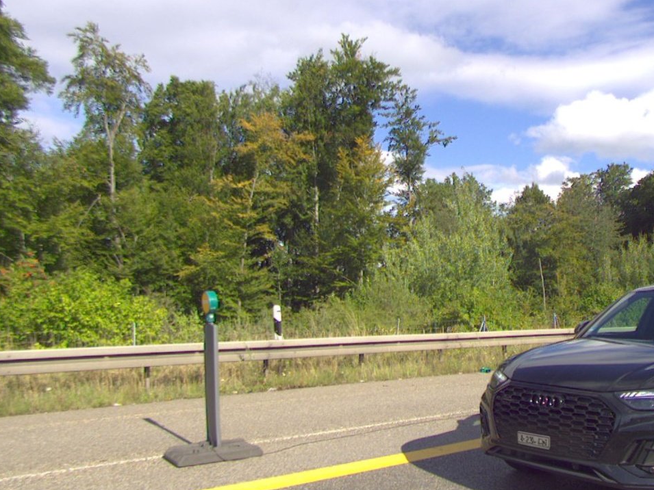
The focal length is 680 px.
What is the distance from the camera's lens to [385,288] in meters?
31.7

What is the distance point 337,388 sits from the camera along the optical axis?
10573mm

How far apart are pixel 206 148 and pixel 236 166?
8.48 metres

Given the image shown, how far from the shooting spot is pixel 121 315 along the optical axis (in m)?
18.5

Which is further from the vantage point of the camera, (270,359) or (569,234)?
(569,234)

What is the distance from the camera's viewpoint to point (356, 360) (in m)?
12.6

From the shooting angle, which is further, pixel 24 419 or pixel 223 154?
pixel 223 154

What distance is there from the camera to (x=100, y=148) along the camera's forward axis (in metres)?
53.8

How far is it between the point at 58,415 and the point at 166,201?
168ft

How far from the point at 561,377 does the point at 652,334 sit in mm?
2437

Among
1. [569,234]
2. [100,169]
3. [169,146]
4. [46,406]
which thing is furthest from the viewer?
[169,146]

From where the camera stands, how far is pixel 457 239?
37.5 m

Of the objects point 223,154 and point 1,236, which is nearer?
point 1,236

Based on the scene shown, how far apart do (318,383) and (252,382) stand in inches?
41.9

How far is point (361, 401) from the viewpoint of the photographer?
931cm

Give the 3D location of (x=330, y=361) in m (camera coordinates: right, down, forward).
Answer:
(0.08, 2.03, 12.19)

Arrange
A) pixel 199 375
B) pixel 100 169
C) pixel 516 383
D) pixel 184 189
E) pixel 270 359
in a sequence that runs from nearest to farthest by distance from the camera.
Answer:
pixel 516 383
pixel 199 375
pixel 270 359
pixel 100 169
pixel 184 189

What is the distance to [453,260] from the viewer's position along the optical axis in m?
37.1

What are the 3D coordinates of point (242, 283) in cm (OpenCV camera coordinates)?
(-532, 241, 4420)

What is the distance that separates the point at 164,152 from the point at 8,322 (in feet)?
187

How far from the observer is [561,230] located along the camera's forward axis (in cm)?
6848

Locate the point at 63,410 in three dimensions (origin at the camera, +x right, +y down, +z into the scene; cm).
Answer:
(-339, 207, 912)

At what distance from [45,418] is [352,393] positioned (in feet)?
13.4
